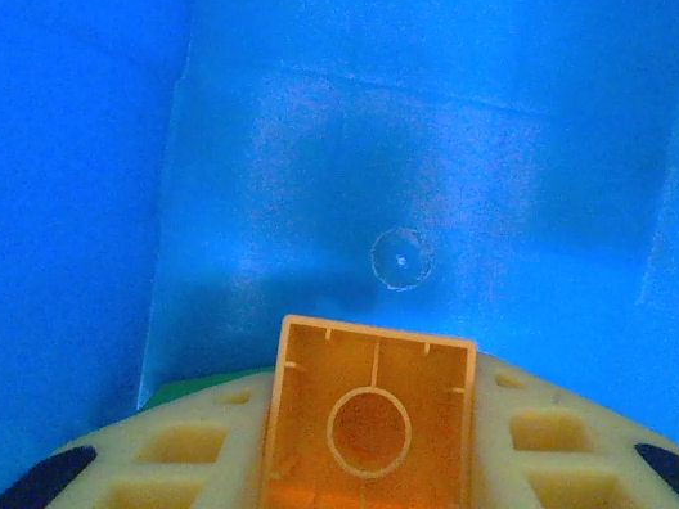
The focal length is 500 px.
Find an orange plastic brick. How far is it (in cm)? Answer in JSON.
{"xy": [371, 411], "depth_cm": 8.5}
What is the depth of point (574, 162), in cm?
12.8
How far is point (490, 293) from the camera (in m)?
0.132
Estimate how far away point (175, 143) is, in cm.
12.8
